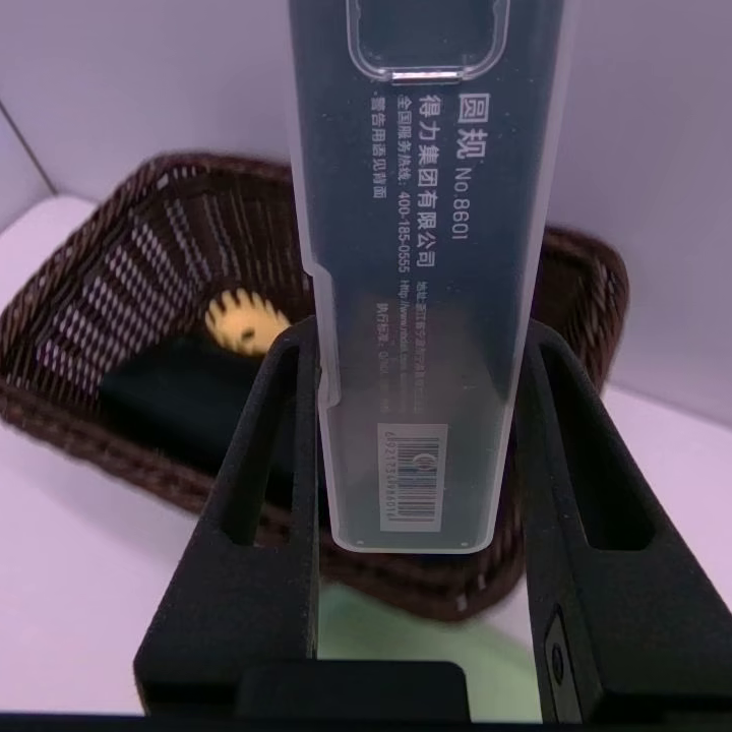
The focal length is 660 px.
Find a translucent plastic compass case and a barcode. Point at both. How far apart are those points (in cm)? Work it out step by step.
Translucent plastic compass case: at (426, 74), depth ≈ 8.0 cm
Barcode: at (413, 443), depth ≈ 12.0 cm
Gap across the image ≈ 4.9 cm
Depth gap = 12.0 − 8.0 = 4.0 cm
Straight-line distance = √(gap across the image² + depth gap²) = √(4.9² + 4.0²) = 6.3 cm
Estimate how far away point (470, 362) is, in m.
0.108
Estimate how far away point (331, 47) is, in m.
0.078
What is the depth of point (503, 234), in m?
0.093
